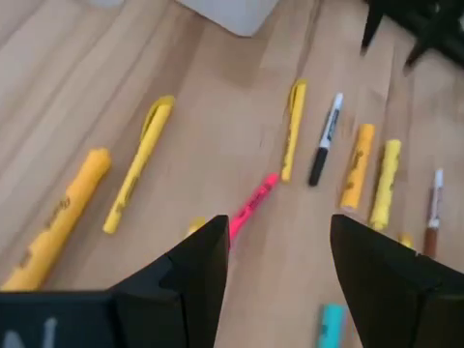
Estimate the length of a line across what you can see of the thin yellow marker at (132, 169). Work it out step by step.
Physical size ~ 13.2 cm
Opposite edges: (104, 230), (167, 95)
Size in the image = sqrt((167 - 104)**2 + (230 - 95)**2) = 149 px
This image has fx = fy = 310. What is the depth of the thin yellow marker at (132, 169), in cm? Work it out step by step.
Distance = focal length * physical size / size in the image = 310 * 13.2 / 149 = 27.5 cm
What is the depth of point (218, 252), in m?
0.086
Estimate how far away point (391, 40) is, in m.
0.485
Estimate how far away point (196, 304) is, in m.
0.067
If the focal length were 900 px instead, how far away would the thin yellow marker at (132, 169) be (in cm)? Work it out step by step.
Distance = focal length * physical size / size in the image = 900 * 13.2 / 149 = 79.7 cm
